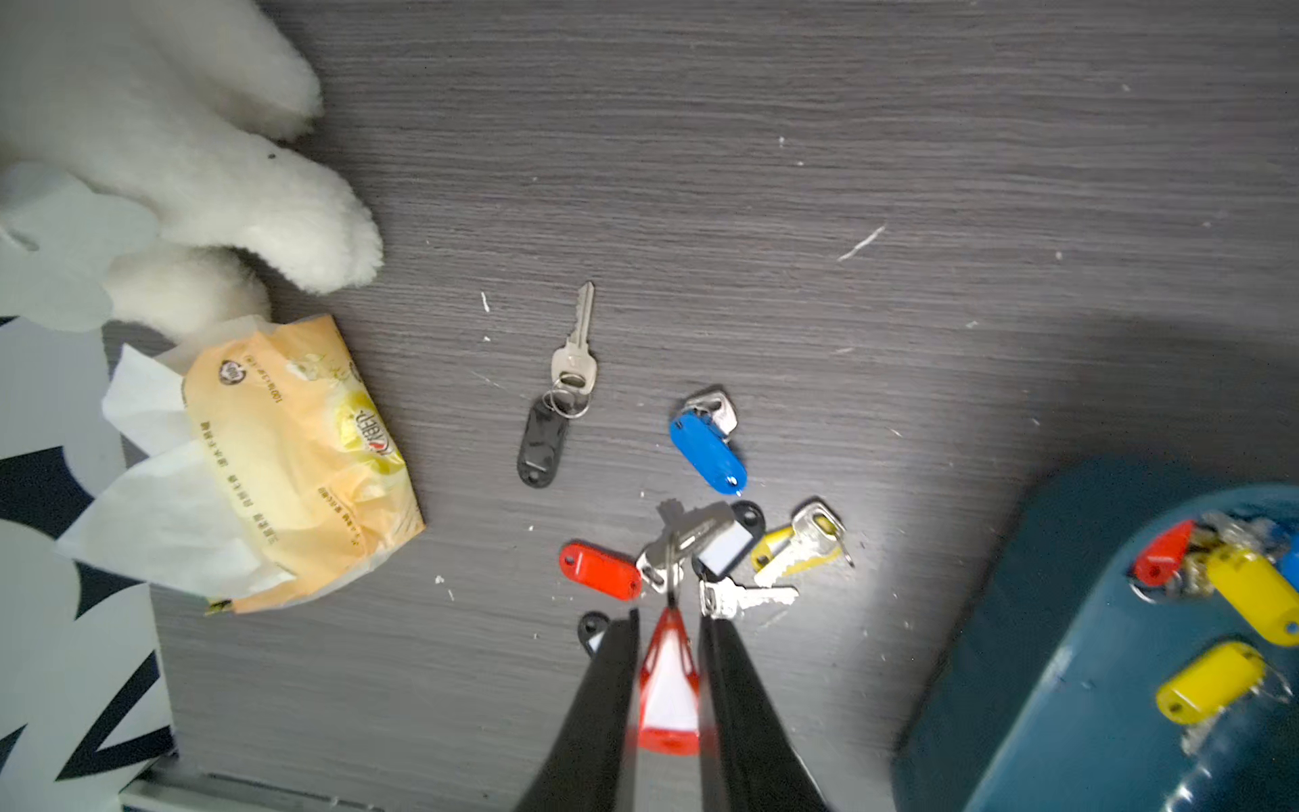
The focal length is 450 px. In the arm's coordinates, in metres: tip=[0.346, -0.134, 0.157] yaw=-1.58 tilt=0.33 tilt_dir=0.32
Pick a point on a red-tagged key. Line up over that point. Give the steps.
Red-tagged key: at (593, 568)
Going straight down, the gripper lands at: (689, 456)
Error right in the image ~ -0.054 m
Error up in the image ~ -0.065 m
Image right, in the arm's axes = (cos(yaw), sin(yaw)) = (cos(-1.58), sin(-1.58)) = (-0.009, -1.000)
Image up, in the arm's axes = (-sin(yaw), cos(yaw)) = (1.000, -0.009)
Move = error right * image right + error up * image up = -0.054 * (-0.009, -1.000) + (-0.065) * (1.000, -0.009) = (-0.065, 0.055) m
Goal = tip + move = (0.346, -0.134) + (-0.065, 0.055) = (0.281, -0.079) m
Distance to move = sqrt((-0.065)**2 + 0.055**2) = 0.085 m
Lined up before moving (within 0.02 m)? 0.085 >= 0.02, so no
